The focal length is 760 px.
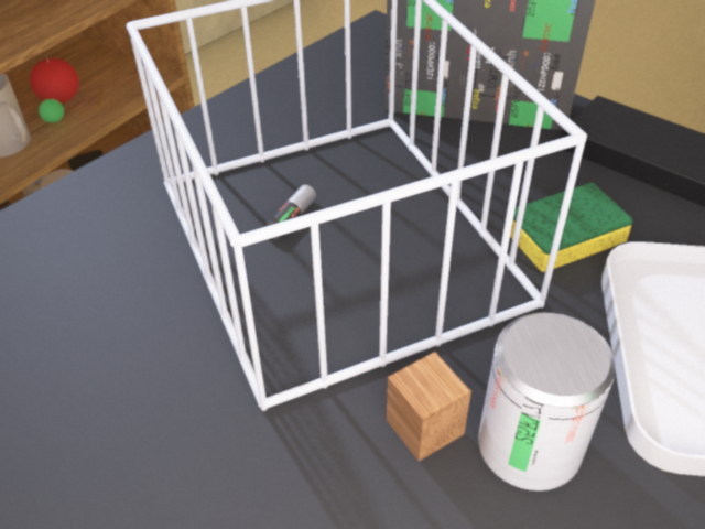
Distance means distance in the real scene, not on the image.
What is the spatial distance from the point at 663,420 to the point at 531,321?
6.14 inches

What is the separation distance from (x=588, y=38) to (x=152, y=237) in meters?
2.286

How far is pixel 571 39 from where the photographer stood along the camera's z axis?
0.754 metres

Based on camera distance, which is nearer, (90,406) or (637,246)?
(90,406)

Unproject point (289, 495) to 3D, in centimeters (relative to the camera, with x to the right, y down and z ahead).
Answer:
(-4.4, 16.1, 53.0)

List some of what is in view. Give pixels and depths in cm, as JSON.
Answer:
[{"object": "block", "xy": [426, 405], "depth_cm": 51.4}, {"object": "battery", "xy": [293, 206], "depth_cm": 71.9}, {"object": "sponge", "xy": [581, 229], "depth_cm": 67.6}, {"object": "can", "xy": [543, 399], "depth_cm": 45.5}]

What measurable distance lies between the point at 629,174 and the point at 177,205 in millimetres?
450

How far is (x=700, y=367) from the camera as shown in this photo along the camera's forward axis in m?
0.599

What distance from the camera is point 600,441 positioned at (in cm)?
55.7

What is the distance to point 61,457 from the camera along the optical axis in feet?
1.813

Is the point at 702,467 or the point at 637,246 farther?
the point at 637,246

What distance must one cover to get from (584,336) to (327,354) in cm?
21.5

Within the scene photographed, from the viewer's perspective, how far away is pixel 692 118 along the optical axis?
2283mm

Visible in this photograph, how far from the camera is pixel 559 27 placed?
29.44 inches

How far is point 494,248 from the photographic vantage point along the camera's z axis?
2.271 feet

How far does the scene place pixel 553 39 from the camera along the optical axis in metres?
0.758

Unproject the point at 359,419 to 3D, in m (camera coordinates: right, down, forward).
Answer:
(0.005, 0.116, 0.573)

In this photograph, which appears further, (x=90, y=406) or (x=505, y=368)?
(x=90, y=406)
